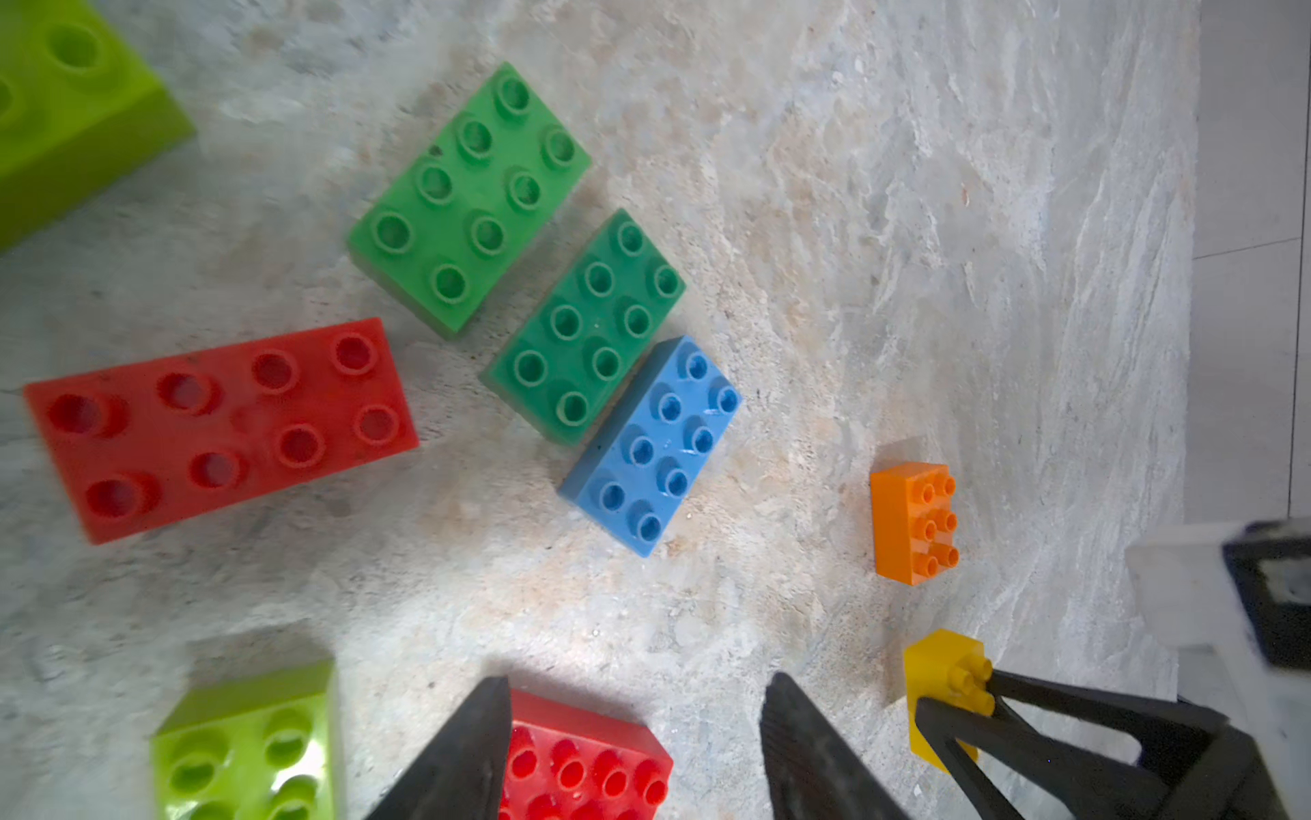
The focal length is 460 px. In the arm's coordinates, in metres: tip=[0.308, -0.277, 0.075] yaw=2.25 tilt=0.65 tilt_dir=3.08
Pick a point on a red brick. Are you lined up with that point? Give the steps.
Red brick: at (589, 758)
Going straight down, the gripper lands at: (554, 596)
Offset right in the picture: about 0.008 m
Offset up in the picture: about -0.045 m
Picture right, in the arm's axes = (cos(yaw), sin(yaw)) = (cos(2.25), sin(2.25)) = (-0.628, 0.778)
Picture up, in the arm's axes = (-sin(yaw), cos(yaw)) = (-0.778, -0.628)
Move = offset right * picture right + offset up * picture up = 0.008 * (-0.628, 0.778) + (-0.045) * (-0.778, -0.628) = (0.030, 0.034) m
Target = tip + move = (0.308, -0.277) + (0.030, 0.034) = (0.338, -0.243) m
Length of the move = sqrt(0.030^2 + 0.034^2) = 0.045 m
Lined up (within 0.02 m)? 0.045 >= 0.02, so no
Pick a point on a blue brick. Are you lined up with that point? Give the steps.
Blue brick: at (653, 443)
Going straight down, the gripper lands at: (554, 596)
Offset right in the picture: about 0.024 m
Offset up in the picture: about 0.046 m
Picture right, in the arm's axes = (cos(yaw), sin(yaw)) = (cos(2.25), sin(2.25)) = (-0.628, 0.778)
Picture up, in the arm's axes = (-sin(yaw), cos(yaw)) = (-0.778, -0.628)
Move = offset right * picture right + offset up * picture up = 0.024 * (-0.628, 0.778) + 0.046 * (-0.778, -0.628) = (-0.051, -0.010) m
Target = tip + move = (0.308, -0.277) + (-0.051, -0.010) = (0.257, -0.287) m
Length of the move = sqrt((-0.051)^2 + (-0.010)^2) = 0.052 m
Lined up (within 0.02 m)? 0.052 >= 0.02, so no
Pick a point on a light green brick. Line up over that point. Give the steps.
Light green brick: at (468, 198)
Going straight down, the gripper lands at: (554, 596)
Offset right in the picture: about -0.028 m
Offset up in the picture: about 0.105 m
Picture right, in the arm's axes = (cos(yaw), sin(yaw)) = (cos(2.25), sin(2.25)) = (-0.628, 0.778)
Picture up, in the arm's axes = (-sin(yaw), cos(yaw)) = (-0.778, -0.628)
Move = offset right * picture right + offset up * picture up = -0.028 * (-0.628, 0.778) + 0.105 * (-0.778, -0.628) = (-0.064, -0.088) m
Target = tip + move = (0.308, -0.277) + (-0.064, -0.088) = (0.244, -0.365) m
Length of the move = sqrt((-0.064)^2 + (-0.088)^2) = 0.109 m
Already lined up (within 0.02 m)? 0.109 >= 0.02, so no
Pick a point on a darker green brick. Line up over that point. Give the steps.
Darker green brick: at (586, 326)
Going straight down, the gripper lands at: (554, 596)
Offset right in the picture: about 0.004 m
Offset up in the picture: about 0.078 m
Picture right, in the arm's axes = (cos(yaw), sin(yaw)) = (cos(2.25), sin(2.25)) = (-0.628, 0.778)
Picture up, in the arm's axes = (-sin(yaw), cos(yaw)) = (-0.778, -0.628)
Move = offset right * picture right + offset up * picture up = 0.004 * (-0.628, 0.778) + 0.078 * (-0.778, -0.628) = (-0.063, -0.046) m
Target = tip + move = (0.308, -0.277) + (-0.063, -0.046) = (0.245, -0.323) m
Length of the move = sqrt((-0.063)^2 + (-0.046)^2) = 0.078 m
Already lined up (within 0.02 m)? 0.078 >= 0.02, so no
